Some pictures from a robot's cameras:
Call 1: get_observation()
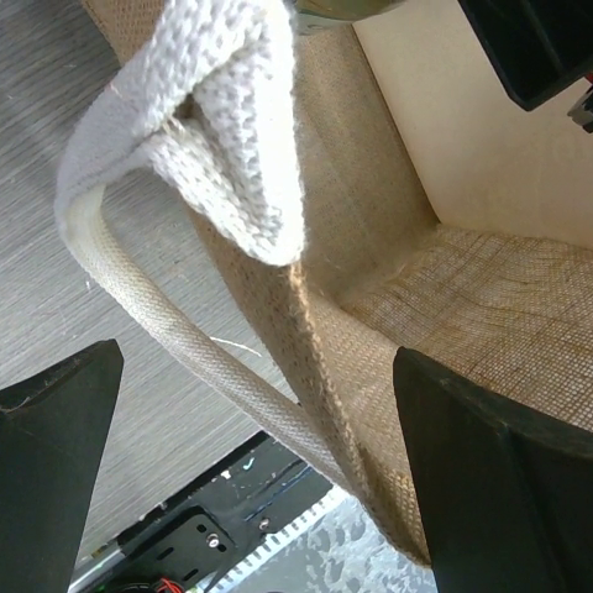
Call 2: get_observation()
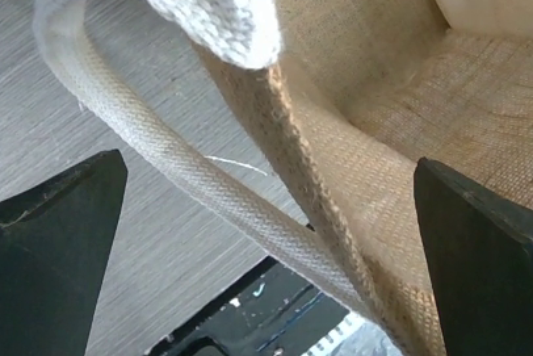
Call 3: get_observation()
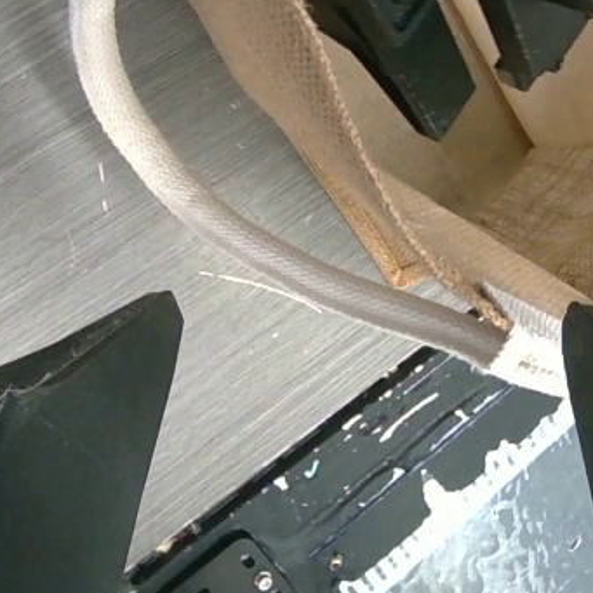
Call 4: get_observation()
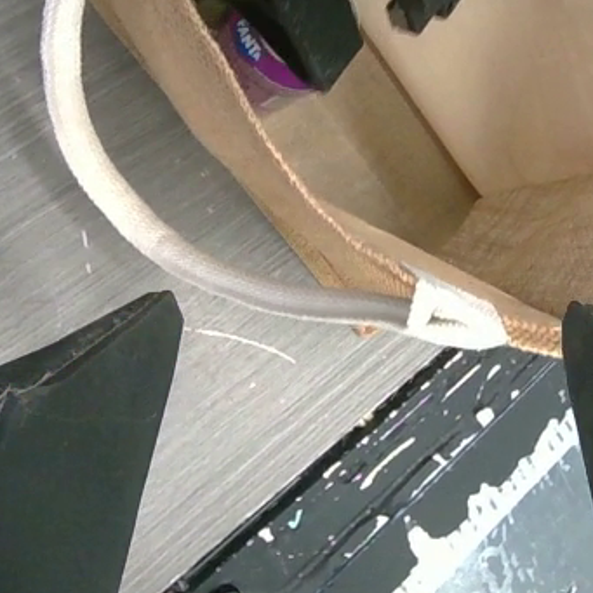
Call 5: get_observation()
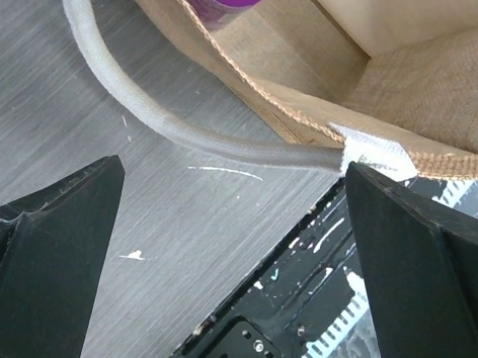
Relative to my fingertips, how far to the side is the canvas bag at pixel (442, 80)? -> Right 0.137 m.
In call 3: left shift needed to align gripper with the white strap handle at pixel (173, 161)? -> Yes.
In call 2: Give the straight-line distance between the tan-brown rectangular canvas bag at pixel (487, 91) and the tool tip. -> Approx. 0.216 m.
